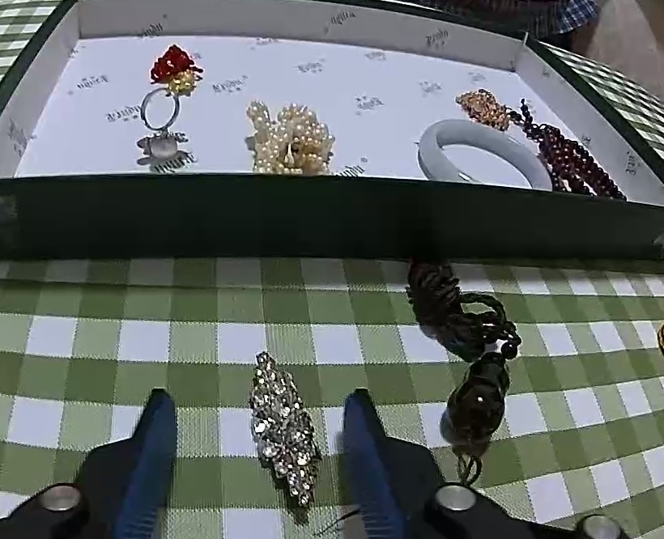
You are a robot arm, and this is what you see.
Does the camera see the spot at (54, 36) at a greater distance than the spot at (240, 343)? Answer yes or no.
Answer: Yes
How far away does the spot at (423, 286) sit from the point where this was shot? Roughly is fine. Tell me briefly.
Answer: The camera is 164 mm from the spot at (423, 286).
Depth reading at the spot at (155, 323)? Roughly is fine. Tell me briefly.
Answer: I'd estimate 141 mm.
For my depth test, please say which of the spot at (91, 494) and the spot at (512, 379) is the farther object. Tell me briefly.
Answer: The spot at (512, 379) is deeper.
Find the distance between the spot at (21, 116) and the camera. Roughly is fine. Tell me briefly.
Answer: It's roughly 177 mm from the lens.
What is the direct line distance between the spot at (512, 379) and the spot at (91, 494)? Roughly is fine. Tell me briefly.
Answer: Around 130 mm.
